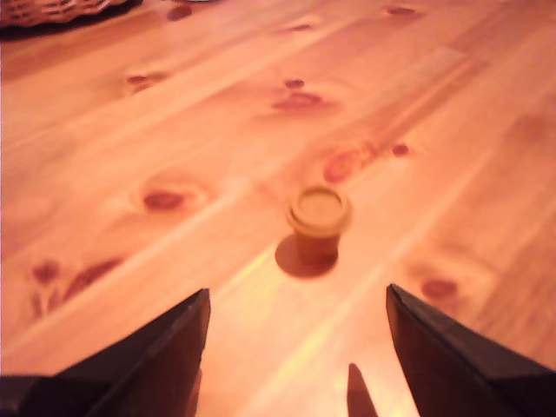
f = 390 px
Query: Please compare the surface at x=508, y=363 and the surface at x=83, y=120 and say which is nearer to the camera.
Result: the surface at x=508, y=363
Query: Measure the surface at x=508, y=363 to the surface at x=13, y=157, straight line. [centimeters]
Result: about 28.2 cm
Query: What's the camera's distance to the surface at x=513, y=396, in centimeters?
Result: about 6.8 cm
